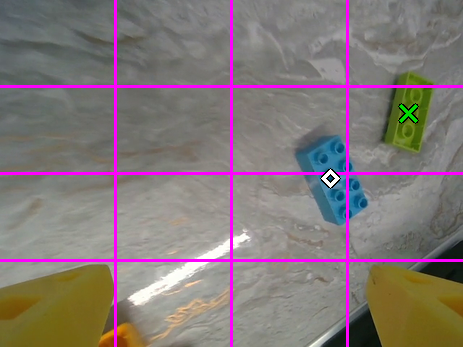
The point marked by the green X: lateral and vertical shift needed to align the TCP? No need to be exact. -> right: 15 centimeters / up: 1 centimeter
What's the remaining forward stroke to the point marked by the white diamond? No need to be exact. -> 12 centimeters
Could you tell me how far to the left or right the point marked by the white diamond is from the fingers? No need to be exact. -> right: 7 centimeters
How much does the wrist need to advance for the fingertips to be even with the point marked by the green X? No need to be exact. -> 18 centimeters
